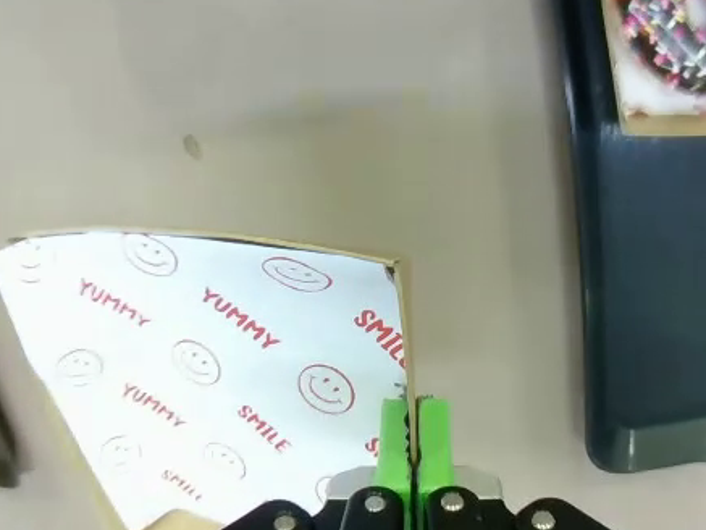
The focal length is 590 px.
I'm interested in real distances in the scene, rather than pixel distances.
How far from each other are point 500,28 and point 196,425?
25.9 centimetres

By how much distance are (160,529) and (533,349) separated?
253 millimetres

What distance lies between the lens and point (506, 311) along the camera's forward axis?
35.4cm

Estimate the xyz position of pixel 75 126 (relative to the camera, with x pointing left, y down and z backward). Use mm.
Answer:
(192, -94, -365)

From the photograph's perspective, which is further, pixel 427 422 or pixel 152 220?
pixel 152 220

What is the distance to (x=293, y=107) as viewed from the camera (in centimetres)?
33.8

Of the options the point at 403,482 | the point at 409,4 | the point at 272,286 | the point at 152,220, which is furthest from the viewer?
the point at 152,220

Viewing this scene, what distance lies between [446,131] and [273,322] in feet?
0.704

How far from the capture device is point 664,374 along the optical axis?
1.125 feet

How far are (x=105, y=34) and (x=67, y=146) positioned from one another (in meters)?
0.082

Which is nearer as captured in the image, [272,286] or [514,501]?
[272,286]

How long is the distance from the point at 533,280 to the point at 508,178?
6.5 centimetres

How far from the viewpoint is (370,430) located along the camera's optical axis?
15.5cm

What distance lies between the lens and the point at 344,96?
1.084 ft

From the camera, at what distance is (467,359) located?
369mm

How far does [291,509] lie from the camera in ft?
0.325

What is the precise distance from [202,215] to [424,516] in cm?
29.8

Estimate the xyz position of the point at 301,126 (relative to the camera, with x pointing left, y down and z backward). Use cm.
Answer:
(3.1, -8.2, -34.0)

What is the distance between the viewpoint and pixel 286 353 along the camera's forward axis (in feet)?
0.491

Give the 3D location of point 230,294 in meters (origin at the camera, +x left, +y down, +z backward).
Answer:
(0.031, 0.007, -0.147)

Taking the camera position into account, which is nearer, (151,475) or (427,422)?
(427,422)

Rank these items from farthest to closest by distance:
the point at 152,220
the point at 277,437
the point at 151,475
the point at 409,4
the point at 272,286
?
the point at 152,220
the point at 409,4
the point at 151,475
the point at 277,437
the point at 272,286

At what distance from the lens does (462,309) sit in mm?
359
